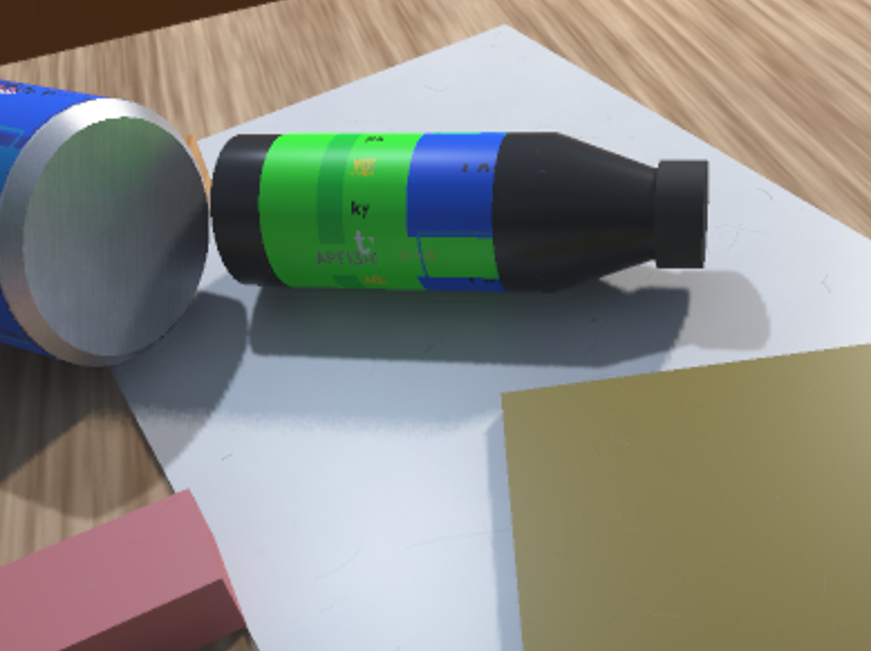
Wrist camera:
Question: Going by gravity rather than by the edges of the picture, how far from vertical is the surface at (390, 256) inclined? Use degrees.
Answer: 1 deg

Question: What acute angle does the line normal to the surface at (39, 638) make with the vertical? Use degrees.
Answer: 0 deg

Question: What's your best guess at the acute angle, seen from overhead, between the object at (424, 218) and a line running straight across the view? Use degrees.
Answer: 14 deg

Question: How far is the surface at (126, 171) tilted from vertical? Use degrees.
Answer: 0 deg

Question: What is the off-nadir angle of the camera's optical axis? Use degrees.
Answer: 52 deg

